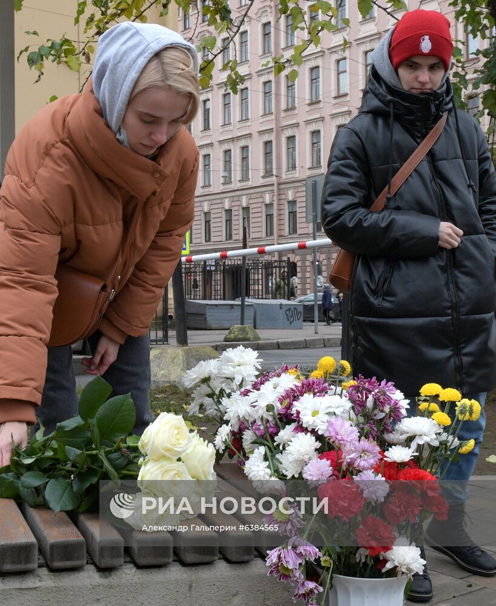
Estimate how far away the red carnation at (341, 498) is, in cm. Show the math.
Endpoints: (319, 499), (364, 499)
True size ≈ 9.3 cm
Size in the image = 364 - 319 = 45 px
Focal length ≈ 820 px
Distance = focal length · true size / size in the image = 820 · 9.3 / 45 = 169.5 cm
